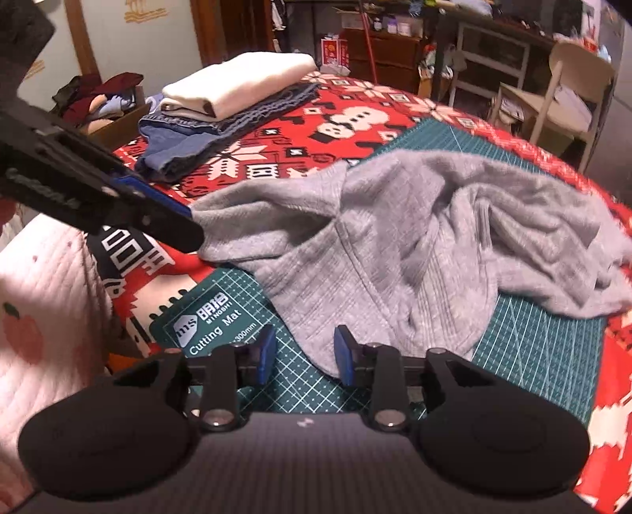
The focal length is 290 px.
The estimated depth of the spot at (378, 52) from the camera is 1435 millimetres.
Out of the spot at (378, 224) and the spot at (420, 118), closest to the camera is the spot at (378, 224).
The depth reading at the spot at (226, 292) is 200 millimetres.
